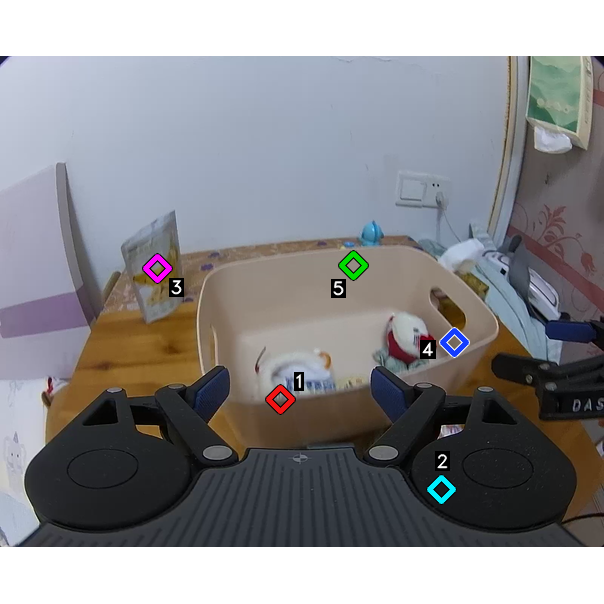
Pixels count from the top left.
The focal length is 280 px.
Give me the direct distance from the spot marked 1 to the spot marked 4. 9.7 inches
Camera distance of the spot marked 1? 7.1 inches
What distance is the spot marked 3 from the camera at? 15.3 inches
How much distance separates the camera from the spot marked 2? 1.7 inches
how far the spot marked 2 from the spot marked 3 17.2 inches
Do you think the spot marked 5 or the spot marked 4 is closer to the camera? the spot marked 4
